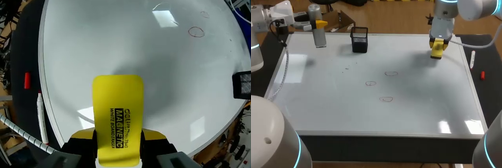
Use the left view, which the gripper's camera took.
I'd like the distance from the camera to the flat yellow eraser at (118, 108).
A) 13.1 centimeters
B) 19.5 centimeters
C) 5.8 centimeters
D) 8.7 centimeters
D) 8.7 centimeters

What's the minimum gripper opening that fits around the flat yellow eraser at (118, 108)?
A) 1.1 centimeters
B) 2.3 centimeters
C) 4.5 centimeters
D) 0.6 centimeters
C) 4.5 centimeters

